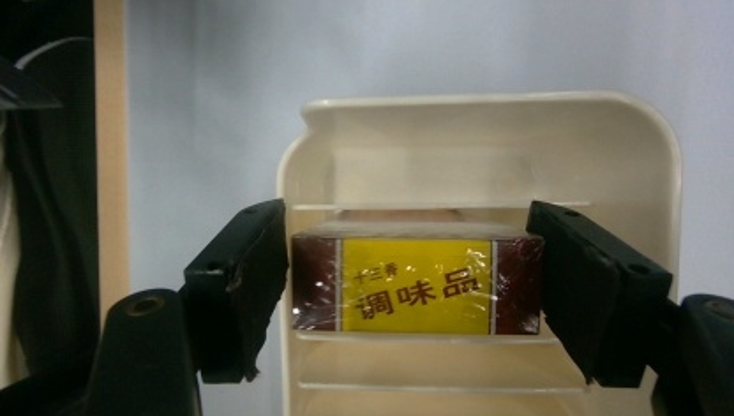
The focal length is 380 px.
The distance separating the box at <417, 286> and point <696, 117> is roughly 21.7 cm.
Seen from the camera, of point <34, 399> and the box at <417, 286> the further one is point <34, 399>.
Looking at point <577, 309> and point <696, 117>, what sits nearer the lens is point <577, 309>.
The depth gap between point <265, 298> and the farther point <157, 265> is 14.9 cm.
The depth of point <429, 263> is 8.6 cm.
